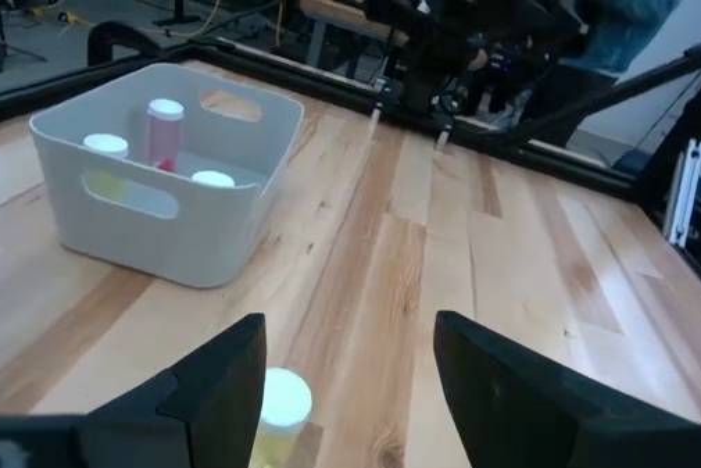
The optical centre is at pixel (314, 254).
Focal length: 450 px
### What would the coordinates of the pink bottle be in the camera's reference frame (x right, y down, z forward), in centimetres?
(-12.2, -11.7, 36.3)

